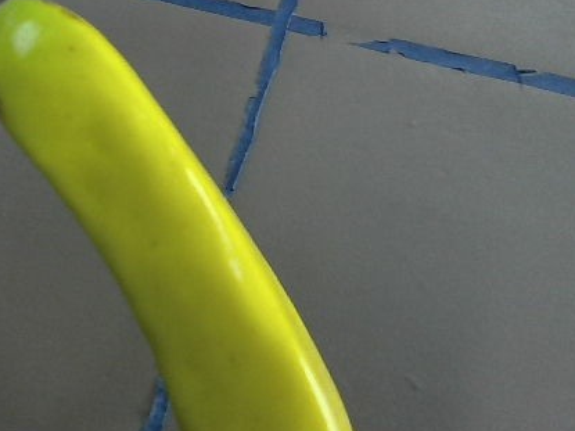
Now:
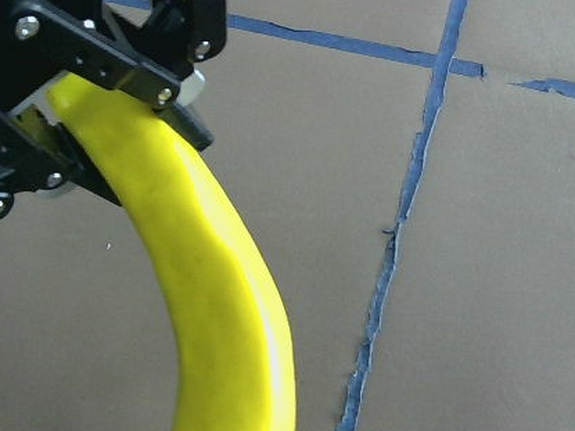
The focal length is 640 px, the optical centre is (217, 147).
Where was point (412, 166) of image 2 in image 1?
[242, 133]
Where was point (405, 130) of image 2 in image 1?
[237, 94]
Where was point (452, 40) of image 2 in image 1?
out of view
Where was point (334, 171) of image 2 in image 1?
hidden
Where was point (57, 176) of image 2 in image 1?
moved
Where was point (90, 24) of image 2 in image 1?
moved
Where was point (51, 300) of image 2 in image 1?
out of view
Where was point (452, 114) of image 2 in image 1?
[288, 76]
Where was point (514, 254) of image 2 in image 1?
[343, 228]
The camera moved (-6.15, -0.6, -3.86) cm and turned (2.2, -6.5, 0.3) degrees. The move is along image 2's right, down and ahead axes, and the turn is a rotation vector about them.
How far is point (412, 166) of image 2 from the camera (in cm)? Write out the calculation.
In image 1: (242, 133)
Lens distortion: small
Corrected for the turn = (242, 133) rotated by (-2.2, 6.5, -0.3) degrees = (315, 157)
Disparity in x = 315 − 412 = -97 px
Pixels from centre = 315 − 217 = 98 px
Depth = (focal length × move right − pixels from centre × move ahead) ÷ disparity = (640 × (-6.15) − 98 × (-3.86)) ÷ (-97) = (-3936 − (-378.28)) ÷ (-97) = -3557.72 ÷ (-97) = 36.7 cm
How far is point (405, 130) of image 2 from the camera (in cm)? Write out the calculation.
In image 1: (237, 94)
Lens distortion: small
Corrected for the turn = (237, 94) rotated by (-2.2, 6.5, -0.3) degrees = (310, 118)
Disparity in x = 310 − 405 = -95 px
Pixels from centre = 310 − 217 = 93 px
Depth = (focal length × move right − pixels from centre × move ahead) ÷ disparity = (640 × (-6.15) − 93 × (-3.86)) ÷ (-95) = (-3936 − (-358.98)) ÷ (-95) = -3577.02 ÷ (-95) = 37.7 cm
